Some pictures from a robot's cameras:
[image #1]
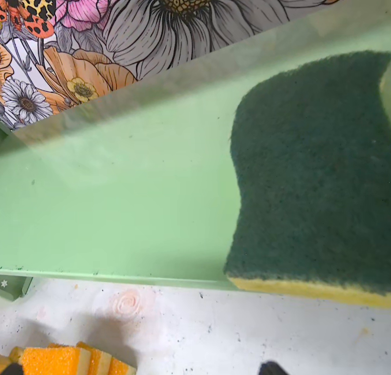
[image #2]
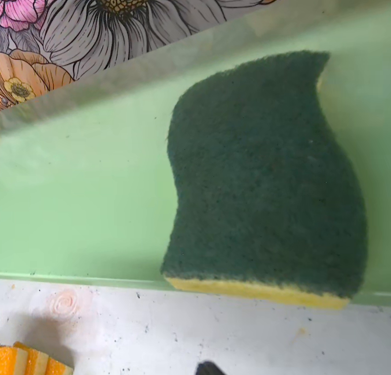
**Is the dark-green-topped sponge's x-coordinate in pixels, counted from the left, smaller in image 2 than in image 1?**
yes

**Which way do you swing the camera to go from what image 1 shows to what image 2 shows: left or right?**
right

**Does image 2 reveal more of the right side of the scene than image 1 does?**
yes

